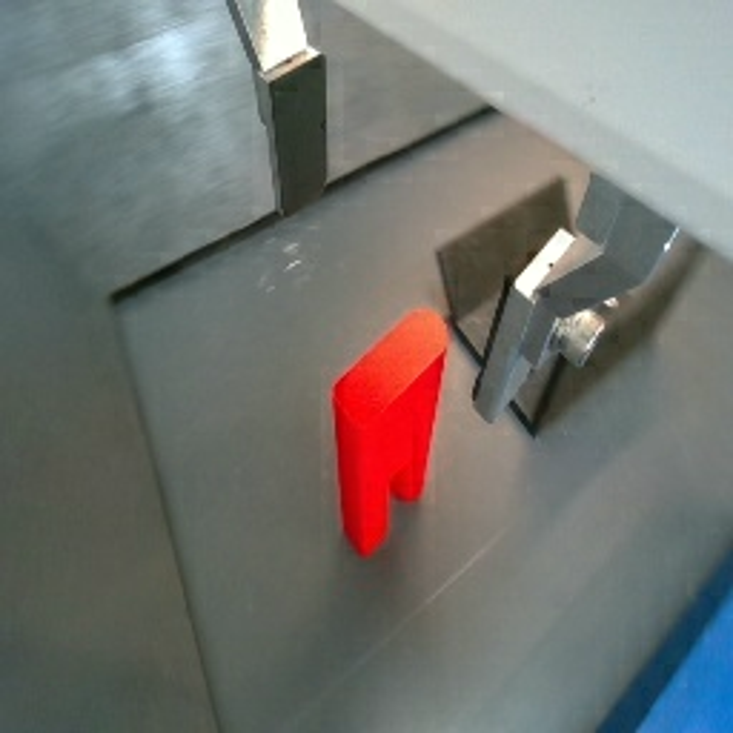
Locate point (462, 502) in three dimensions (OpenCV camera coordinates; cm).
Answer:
(6.0, 5.7, 25.7)

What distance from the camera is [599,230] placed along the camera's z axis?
0.299 feet

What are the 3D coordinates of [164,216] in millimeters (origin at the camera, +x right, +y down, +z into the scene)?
(-145, -86, 334)

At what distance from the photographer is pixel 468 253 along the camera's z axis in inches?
12.09

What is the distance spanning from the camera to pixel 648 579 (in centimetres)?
23.6

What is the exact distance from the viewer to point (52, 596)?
185 millimetres

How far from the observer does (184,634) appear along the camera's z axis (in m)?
0.216

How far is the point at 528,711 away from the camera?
209mm

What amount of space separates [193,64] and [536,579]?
0.352 meters

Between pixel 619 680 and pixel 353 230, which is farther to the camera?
pixel 353 230

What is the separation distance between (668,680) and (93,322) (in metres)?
0.342

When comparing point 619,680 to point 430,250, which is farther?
point 430,250

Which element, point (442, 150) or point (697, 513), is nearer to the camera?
point (697, 513)

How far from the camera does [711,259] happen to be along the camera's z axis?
346 millimetres

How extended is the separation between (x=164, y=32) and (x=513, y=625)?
1.232ft

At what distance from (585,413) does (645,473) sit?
0.041m

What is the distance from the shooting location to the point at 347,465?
191 millimetres

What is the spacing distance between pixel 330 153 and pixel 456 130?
0.134 m

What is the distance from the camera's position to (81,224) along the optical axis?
1.034 feet

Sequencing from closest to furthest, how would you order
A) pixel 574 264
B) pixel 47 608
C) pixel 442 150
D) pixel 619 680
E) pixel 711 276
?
pixel 574 264 → pixel 47 608 → pixel 619 680 → pixel 711 276 → pixel 442 150

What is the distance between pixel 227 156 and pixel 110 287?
0.115 meters

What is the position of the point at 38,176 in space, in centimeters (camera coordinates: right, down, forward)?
(-21.9, -10.0, 30.4)

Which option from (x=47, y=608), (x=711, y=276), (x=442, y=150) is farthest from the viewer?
(x=442, y=150)
